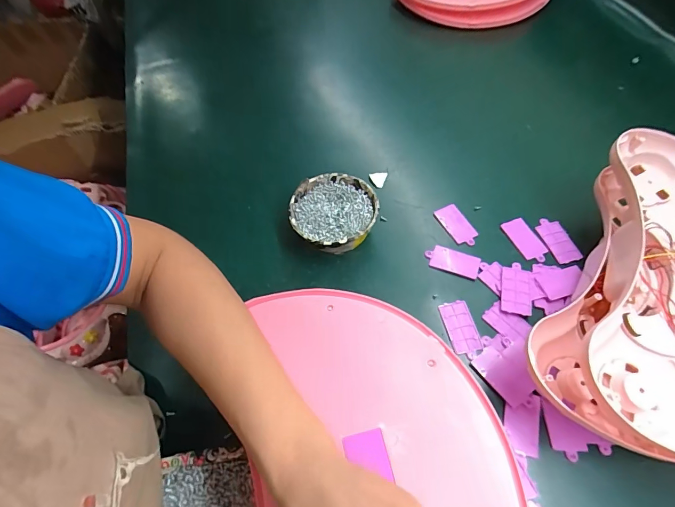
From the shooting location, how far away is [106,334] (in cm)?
65.7

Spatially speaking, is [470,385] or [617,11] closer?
[470,385]

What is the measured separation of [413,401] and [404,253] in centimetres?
21.0

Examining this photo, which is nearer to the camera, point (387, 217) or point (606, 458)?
point (606, 458)

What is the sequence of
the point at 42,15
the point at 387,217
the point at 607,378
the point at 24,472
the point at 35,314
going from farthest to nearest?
the point at 42,15 > the point at 387,217 > the point at 607,378 > the point at 35,314 > the point at 24,472

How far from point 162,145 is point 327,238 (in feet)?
1.18

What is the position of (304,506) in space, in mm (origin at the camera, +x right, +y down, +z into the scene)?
(-19, 148, 215)

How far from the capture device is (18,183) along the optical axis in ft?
0.75

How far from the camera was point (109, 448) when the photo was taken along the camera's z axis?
9.10 inches

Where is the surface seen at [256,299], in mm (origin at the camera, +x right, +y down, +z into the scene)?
(-85, 48, 382)

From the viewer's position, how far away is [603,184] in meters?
0.47

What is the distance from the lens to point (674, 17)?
844 millimetres

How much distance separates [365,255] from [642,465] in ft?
1.14

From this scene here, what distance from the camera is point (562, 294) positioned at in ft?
1.42

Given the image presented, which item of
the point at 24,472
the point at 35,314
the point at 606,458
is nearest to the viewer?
the point at 24,472

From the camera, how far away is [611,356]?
12.95 inches

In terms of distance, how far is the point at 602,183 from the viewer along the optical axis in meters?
0.47

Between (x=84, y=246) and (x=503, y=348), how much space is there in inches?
15.94

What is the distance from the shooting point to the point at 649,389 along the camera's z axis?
31.2 cm

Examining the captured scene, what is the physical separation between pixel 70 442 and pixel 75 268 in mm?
103

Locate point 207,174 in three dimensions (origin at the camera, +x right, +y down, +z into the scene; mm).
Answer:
(-211, -128, 595)

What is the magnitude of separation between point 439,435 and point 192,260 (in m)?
0.25
